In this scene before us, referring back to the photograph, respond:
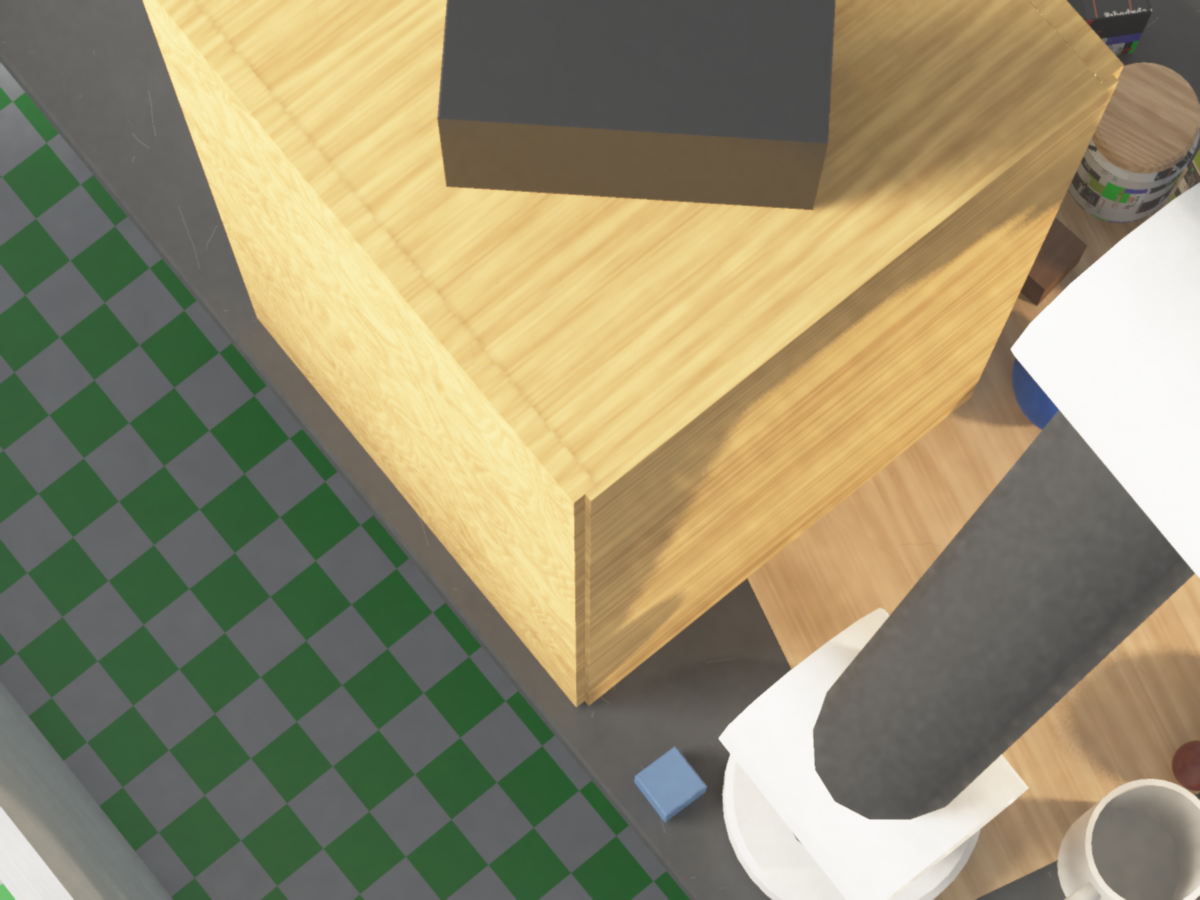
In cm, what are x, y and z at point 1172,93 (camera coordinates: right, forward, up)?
(30.4, 182.2, 19.0)

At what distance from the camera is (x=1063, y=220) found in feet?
6.28

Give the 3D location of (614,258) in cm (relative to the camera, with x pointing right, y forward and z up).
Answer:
(0.6, 134.9, 7.5)

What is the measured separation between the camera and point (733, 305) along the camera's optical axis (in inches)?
52.94

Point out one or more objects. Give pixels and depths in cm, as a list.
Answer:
- block [670,784]: 181.5 cm

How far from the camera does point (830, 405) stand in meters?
1.55

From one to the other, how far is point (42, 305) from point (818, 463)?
113.1 centimetres

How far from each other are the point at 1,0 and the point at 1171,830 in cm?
79.7

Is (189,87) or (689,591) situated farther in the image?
(689,591)

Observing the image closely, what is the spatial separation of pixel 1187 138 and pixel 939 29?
1.574 ft

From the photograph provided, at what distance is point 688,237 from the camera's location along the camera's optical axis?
1.35m

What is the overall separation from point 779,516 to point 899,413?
8.1 cm

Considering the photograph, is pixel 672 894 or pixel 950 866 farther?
pixel 672 894

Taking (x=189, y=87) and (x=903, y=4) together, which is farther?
(x=189, y=87)

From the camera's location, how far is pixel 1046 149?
4.537ft

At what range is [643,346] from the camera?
134.1 cm

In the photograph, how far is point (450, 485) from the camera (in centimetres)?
164.6

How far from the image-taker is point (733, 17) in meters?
1.28
